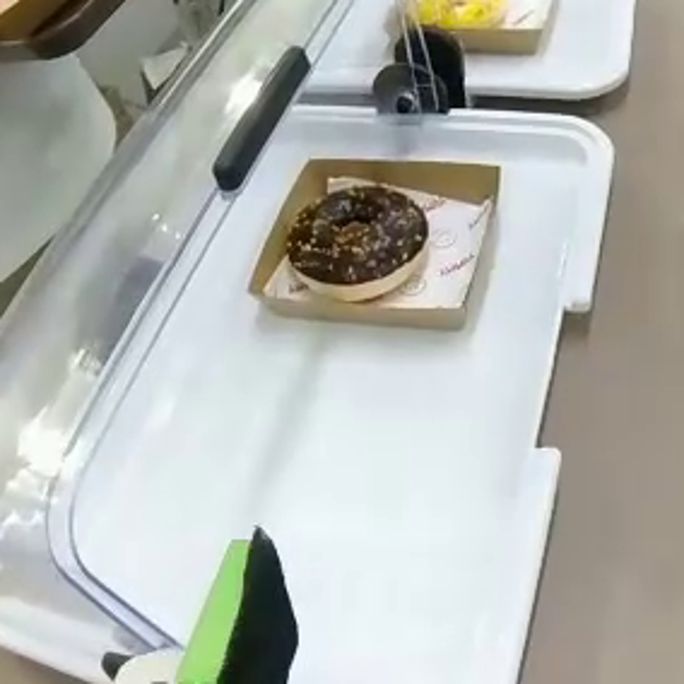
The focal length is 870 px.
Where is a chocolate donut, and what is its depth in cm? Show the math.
Location: (357, 244)
Edges: (287, 243), (425, 243)
Size in pixels = 425 - 287 = 138 px
Actual size ≈ 8.9 cm
Distance = focal length · actual size / size in pixels = 870 · 8.9 / 138 = 56.1 cm
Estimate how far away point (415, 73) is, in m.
0.618
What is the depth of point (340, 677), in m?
0.390
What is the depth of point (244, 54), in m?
0.432
